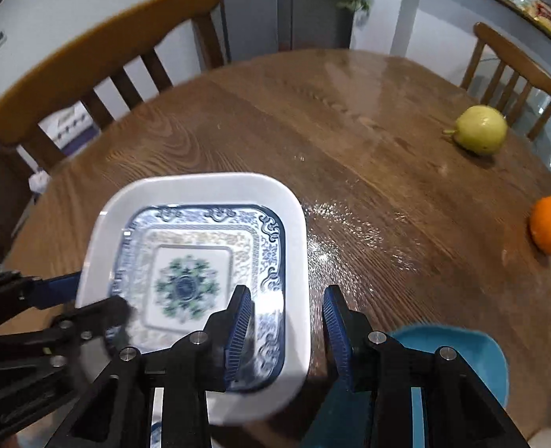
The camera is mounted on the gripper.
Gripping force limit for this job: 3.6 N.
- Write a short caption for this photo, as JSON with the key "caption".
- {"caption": "A robot gripper over a wooden table set with dishes and fruit"}
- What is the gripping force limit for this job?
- 3.6 N
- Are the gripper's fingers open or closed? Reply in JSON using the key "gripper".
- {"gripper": "open"}
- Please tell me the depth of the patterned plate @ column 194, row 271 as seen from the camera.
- 14.6 cm
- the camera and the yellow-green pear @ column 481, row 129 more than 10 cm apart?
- yep
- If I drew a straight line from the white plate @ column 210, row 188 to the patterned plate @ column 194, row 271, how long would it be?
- 6.0 cm
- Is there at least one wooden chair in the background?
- Yes, there is.
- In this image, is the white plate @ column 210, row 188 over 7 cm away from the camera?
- yep
